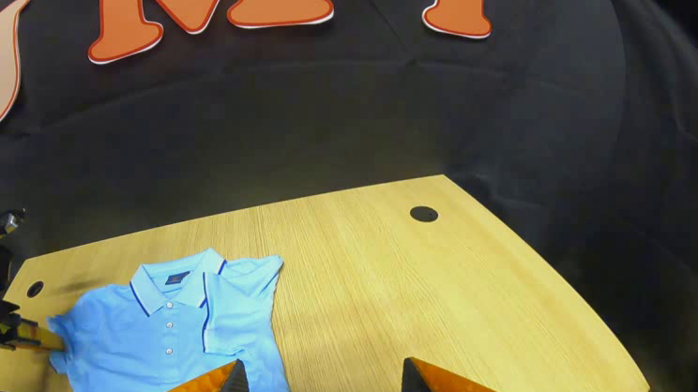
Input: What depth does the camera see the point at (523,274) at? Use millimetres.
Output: 389
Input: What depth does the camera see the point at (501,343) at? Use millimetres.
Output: 284
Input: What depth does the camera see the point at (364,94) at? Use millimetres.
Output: 477
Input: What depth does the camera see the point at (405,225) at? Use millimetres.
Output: 510
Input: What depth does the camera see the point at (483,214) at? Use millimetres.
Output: 540
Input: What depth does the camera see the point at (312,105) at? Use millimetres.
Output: 465
